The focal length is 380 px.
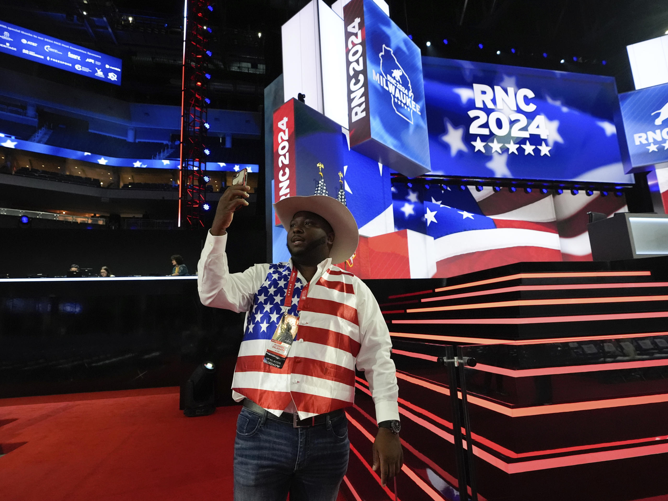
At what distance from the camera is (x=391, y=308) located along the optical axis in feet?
21.2

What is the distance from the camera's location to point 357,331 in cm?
139

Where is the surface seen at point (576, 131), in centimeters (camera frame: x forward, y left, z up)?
(1059, -675, 331)

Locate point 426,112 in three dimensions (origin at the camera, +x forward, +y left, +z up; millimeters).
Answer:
(9839, -2380, 3547)

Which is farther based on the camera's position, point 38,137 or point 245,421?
point 38,137

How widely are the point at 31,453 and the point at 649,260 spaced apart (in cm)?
665

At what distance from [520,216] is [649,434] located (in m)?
9.58

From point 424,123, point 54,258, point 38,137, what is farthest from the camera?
point 38,137

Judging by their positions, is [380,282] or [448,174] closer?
[380,282]

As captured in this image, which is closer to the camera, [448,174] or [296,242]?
[296,242]

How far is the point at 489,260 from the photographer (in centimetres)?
973

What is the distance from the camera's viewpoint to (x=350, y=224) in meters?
1.56

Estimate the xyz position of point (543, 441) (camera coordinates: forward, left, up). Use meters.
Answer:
(1.57, -0.86, -0.79)

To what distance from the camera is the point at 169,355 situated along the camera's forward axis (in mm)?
6569

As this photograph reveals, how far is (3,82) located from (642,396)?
72.6 feet

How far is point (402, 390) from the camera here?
81.0 inches

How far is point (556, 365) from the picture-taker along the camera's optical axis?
155 cm

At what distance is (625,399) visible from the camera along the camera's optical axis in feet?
5.39

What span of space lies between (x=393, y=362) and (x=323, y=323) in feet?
0.93

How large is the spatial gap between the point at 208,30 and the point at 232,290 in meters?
11.4

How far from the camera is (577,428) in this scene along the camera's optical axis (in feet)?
5.25

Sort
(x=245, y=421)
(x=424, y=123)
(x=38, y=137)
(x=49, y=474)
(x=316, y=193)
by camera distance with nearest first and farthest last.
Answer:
(x=245, y=421) → (x=49, y=474) → (x=316, y=193) → (x=424, y=123) → (x=38, y=137)

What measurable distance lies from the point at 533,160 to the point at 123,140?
63.5 ft
